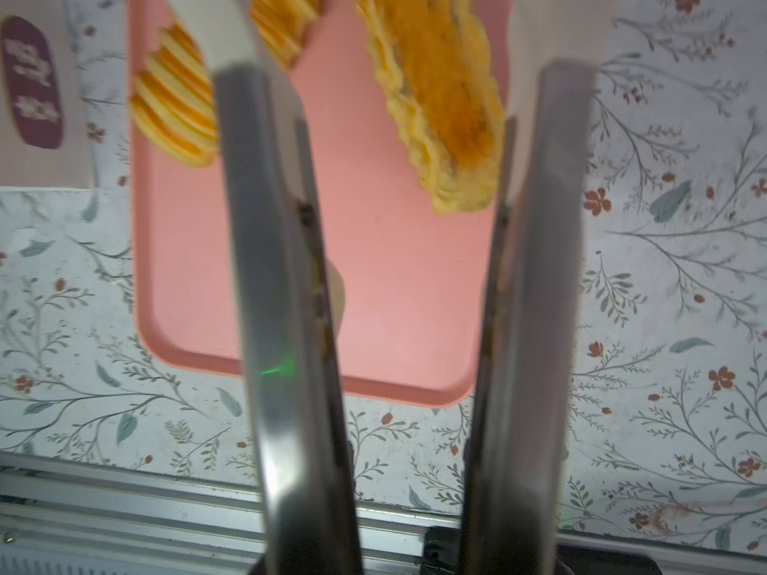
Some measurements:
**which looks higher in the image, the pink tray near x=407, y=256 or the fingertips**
the pink tray near x=407, y=256

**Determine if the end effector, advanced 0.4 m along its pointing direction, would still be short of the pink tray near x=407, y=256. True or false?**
false

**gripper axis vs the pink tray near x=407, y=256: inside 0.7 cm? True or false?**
false

